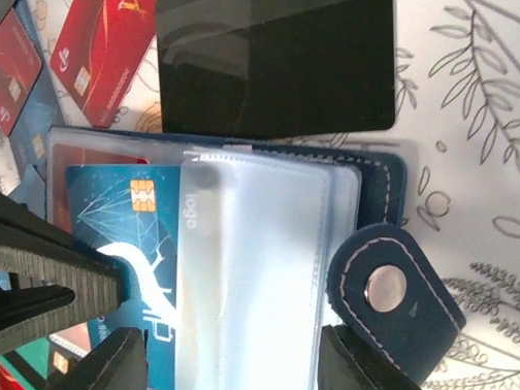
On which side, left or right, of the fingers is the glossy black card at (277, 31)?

Right

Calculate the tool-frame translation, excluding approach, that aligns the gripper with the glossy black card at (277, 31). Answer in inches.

0.4 inches right, then 2.3 inches up

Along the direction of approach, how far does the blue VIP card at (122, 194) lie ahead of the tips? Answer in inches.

2.5 inches

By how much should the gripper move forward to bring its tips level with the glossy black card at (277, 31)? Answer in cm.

6.8 centimeters

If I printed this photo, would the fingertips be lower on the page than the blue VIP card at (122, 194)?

Yes

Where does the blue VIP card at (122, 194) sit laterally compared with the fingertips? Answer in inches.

1.6 inches left

